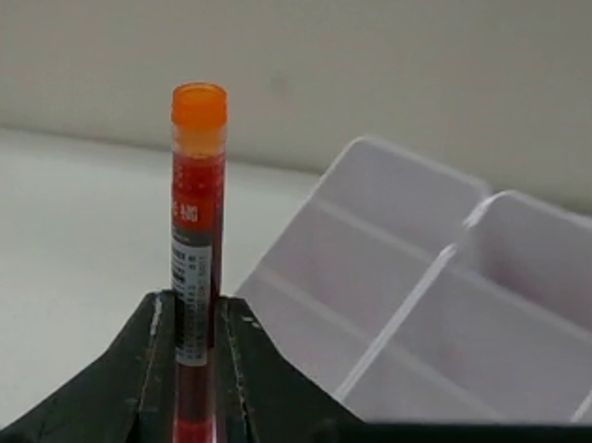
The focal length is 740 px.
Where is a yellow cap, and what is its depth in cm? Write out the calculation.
Location: (202, 104)
Edge pixels: (171, 106), (226, 106)
Apparent size = 226 − 171 = 55 px
Real size ≈ 1.0 cm
Distance = focal length × real size / apparent size = 740 × 1.0 / 55 = 13.5 cm
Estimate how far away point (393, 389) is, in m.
0.393
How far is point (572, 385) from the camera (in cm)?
33.2
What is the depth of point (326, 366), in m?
0.419
